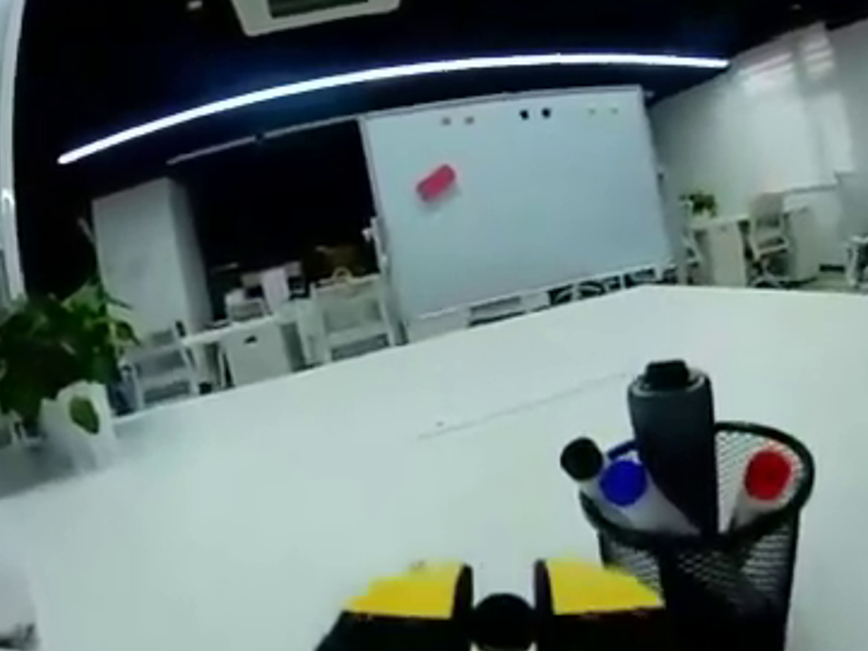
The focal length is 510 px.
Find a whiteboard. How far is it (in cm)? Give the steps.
Position in the image: (549, 205)
Edge pixels: (499, 98), (535, 289)
Size in pixels = √((535 - 499)² + (289 - 98)²) = 194 px
True size ≈ 58.3 cm
Depth = focal length · true size / size in pixels = 510 · 58.3 / 194 = 153.3 cm
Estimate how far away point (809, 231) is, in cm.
436.7
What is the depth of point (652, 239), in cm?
156.9
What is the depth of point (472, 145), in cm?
139.3
